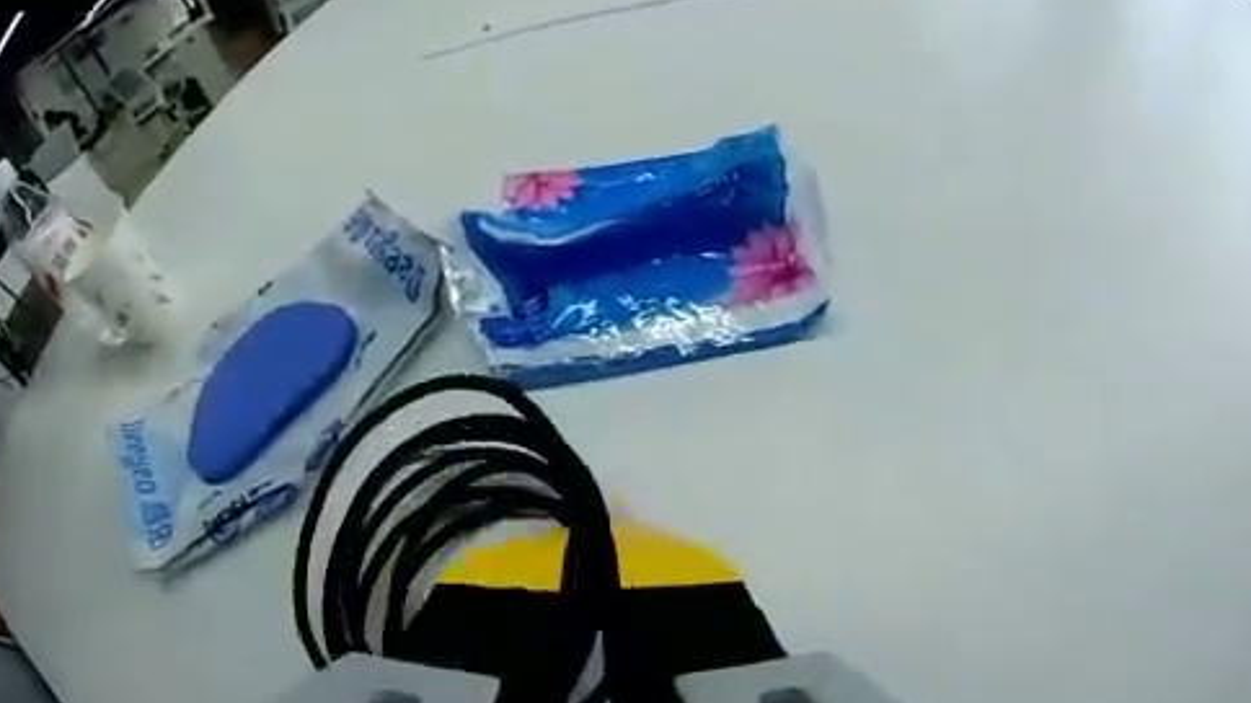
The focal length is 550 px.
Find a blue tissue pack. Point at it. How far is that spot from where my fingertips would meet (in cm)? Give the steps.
Where the fingertips would meet: at (616, 508), depth ≈ 12.8 cm
Blue tissue pack: at (626, 267), depth ≈ 20.2 cm
Ahead = object depth - fingertip depth = 20.2 - 12.8 = 7.4 cm
Right of the fingertips ≈ 0.9 cm
Down from the fingertips ≈ -6.2 cm
Straight-line distance = sqrt(ahead^2 + right^2 + down^2) = sqrt(7.4^2 + 0.9^2 + (-6.2)^2) = 9.7 cm
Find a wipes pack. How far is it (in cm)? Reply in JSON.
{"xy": [223, 453], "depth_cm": 20.2}
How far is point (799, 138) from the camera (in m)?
0.241
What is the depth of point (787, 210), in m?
0.191
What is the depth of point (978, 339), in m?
0.149
